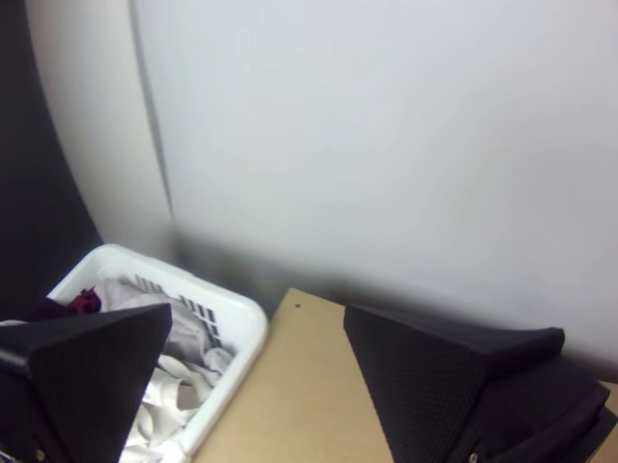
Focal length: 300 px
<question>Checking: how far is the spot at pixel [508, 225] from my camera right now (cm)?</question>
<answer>38.5</answer>
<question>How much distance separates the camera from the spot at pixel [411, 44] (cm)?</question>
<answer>29.6</answer>
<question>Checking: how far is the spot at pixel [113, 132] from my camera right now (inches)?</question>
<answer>23.3</answer>
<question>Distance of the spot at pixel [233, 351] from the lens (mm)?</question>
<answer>470</answer>
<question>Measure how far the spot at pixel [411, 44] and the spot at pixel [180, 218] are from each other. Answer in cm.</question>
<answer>64.4</answer>
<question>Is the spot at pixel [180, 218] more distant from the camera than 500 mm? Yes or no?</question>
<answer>yes</answer>
